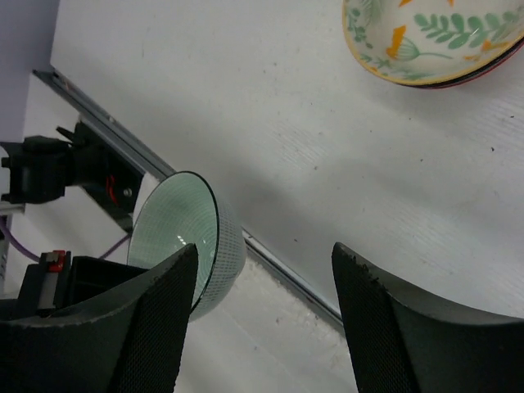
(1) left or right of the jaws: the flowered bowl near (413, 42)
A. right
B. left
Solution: A
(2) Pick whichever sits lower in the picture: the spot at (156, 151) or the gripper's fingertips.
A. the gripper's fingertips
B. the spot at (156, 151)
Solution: A
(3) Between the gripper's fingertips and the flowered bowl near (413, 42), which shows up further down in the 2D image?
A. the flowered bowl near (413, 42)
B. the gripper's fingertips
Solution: B
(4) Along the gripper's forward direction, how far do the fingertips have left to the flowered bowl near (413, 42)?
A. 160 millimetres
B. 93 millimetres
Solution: A
